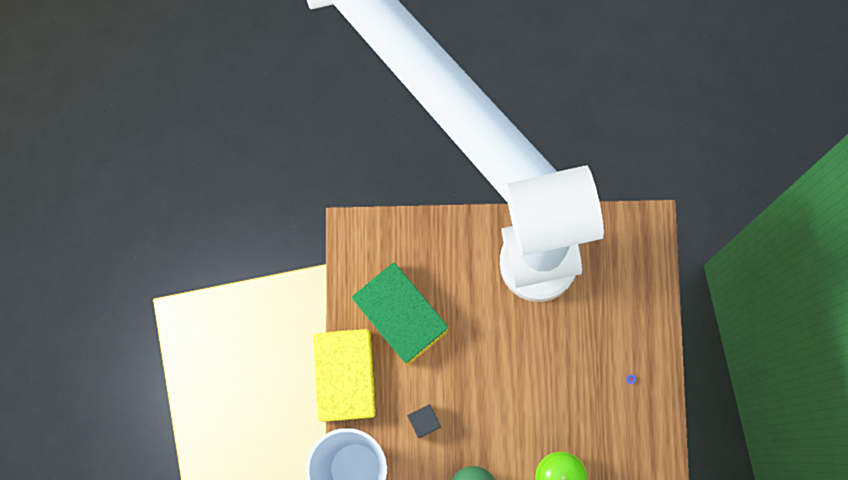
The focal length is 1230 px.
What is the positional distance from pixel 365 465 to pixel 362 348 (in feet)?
0.461

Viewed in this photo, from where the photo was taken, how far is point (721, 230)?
2395 mm

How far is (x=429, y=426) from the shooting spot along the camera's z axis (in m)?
1.457

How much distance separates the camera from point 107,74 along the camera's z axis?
8.257ft

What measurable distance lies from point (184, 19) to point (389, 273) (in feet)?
4.057

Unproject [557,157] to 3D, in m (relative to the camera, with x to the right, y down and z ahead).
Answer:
(0.264, -0.163, 2.437)

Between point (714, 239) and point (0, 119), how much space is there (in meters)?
1.451

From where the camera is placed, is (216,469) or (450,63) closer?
(450,63)

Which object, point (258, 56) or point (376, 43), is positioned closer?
point (376, 43)

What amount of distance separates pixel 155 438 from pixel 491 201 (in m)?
0.798

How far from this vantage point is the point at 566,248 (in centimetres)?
126.3

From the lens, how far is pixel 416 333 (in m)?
1.473

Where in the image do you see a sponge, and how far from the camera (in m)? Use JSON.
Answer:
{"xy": [400, 313], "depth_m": 1.478}

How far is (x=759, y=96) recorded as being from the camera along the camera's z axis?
243.7 centimetres

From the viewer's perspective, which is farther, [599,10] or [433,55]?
[599,10]

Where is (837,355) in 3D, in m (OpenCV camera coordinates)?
(0.548, 0.153, 1.636)

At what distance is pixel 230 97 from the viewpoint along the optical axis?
249.4 cm

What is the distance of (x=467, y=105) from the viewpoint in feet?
3.987
